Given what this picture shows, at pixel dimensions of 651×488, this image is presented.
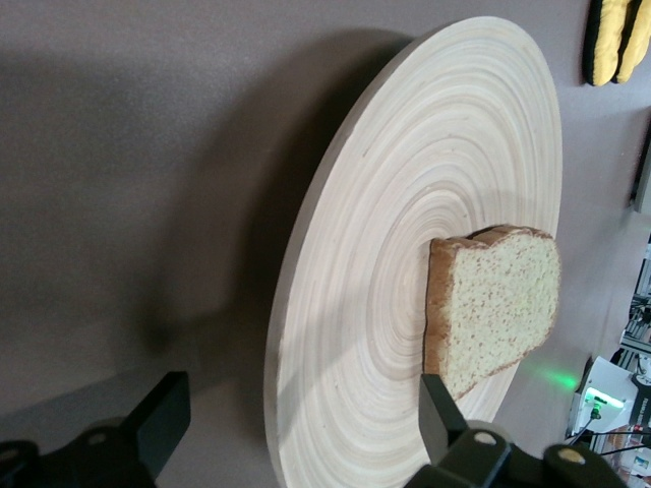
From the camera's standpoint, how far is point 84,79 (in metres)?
0.114

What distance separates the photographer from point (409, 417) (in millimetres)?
266

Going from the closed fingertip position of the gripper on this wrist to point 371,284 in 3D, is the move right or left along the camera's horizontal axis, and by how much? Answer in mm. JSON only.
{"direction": "right", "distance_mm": 33}

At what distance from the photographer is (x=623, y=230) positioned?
96.0 centimetres

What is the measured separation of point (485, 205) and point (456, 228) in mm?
36

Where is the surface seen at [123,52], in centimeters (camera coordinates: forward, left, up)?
(11.9, 6.3, 6.0)

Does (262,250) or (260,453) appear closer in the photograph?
(262,250)

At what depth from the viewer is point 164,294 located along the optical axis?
0.480 feet

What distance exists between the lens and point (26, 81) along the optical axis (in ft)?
0.344

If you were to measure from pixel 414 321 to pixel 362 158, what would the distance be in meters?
0.132

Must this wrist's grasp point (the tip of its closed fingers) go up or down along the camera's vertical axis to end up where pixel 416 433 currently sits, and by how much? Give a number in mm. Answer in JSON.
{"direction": "down", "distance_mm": 68}

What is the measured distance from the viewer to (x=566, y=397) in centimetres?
89.5

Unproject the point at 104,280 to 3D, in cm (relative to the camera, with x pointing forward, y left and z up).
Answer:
(13.0, 7.4, -1.1)

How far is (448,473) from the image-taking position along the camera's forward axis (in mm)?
87

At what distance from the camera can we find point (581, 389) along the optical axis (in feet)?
3.400

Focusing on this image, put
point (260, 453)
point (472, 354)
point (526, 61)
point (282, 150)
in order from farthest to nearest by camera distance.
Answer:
point (472, 354), point (526, 61), point (260, 453), point (282, 150)

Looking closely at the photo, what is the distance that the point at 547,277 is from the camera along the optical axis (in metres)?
0.322

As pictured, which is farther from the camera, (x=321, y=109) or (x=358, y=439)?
(x=358, y=439)

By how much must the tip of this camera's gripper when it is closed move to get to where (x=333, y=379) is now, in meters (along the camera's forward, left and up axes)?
(0.024, -0.012, -0.001)

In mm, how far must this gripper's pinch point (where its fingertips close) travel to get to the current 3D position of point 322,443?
41

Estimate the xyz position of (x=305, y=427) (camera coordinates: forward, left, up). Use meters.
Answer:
(0.172, 0.010, -0.078)

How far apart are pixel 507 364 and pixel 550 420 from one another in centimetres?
66.0

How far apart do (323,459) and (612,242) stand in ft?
3.126

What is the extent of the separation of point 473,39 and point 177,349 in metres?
0.195

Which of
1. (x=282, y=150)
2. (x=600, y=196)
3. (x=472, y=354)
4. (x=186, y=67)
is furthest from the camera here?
(x=600, y=196)

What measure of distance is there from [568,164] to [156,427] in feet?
1.747
